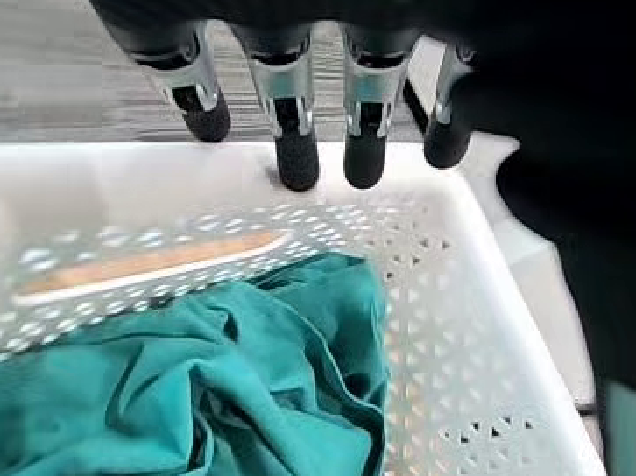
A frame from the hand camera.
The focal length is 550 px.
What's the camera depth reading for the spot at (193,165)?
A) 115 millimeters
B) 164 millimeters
B
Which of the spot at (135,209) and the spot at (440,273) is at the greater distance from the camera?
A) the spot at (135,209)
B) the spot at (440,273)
B
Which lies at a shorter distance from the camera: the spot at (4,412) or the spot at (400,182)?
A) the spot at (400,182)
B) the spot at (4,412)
B
